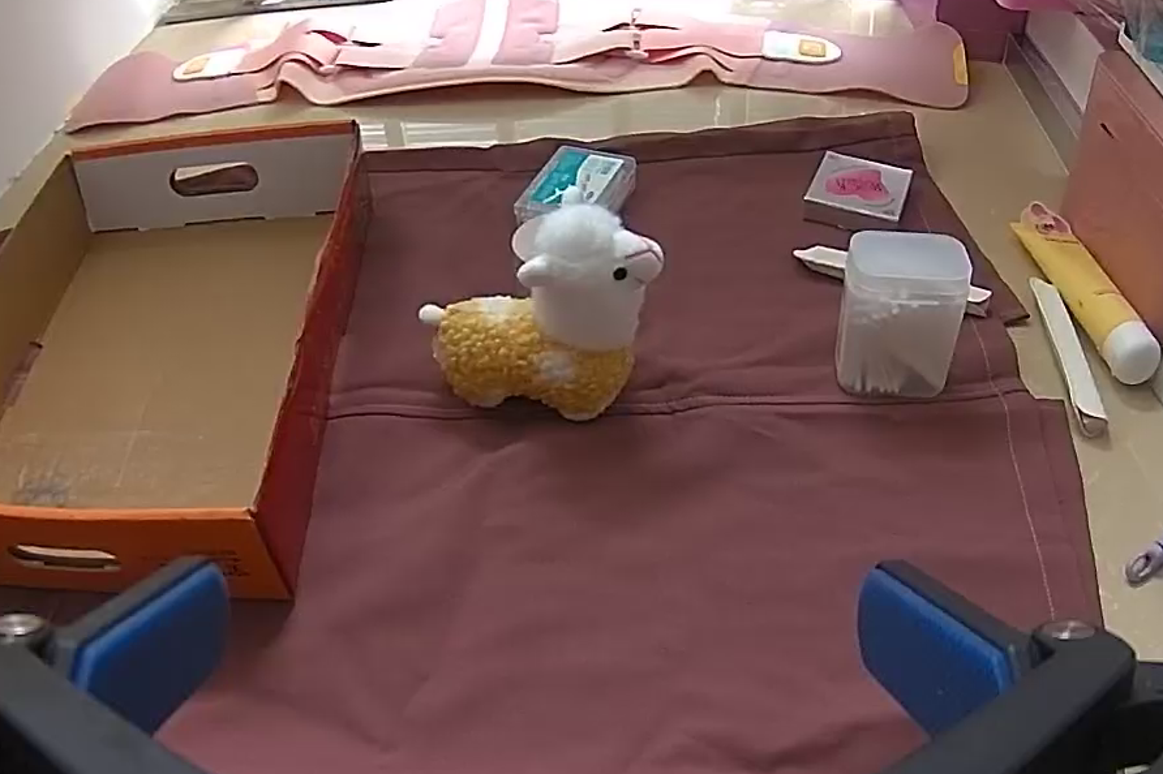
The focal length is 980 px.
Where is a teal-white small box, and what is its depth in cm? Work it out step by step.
Position in the image: (578, 177)
Endpoints: (527, 186), (634, 176)
Span in the image = sqrt((634 - 527)^2 + (186 - 176)^2) = 107 px
True span ≈ 7.3 cm
Distance from the camera = focal length * true span / span in the image = 980 * 7.3 / 107 = 66.9 cm
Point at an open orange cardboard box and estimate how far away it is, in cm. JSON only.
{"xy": [98, 545], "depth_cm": 41.2}
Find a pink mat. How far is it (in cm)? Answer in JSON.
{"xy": [522, 47], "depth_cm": 85.4}
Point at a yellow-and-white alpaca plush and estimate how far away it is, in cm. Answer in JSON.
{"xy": [546, 330], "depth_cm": 48.5}
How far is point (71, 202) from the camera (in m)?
0.643
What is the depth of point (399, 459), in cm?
50.6
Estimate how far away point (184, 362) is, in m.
0.570
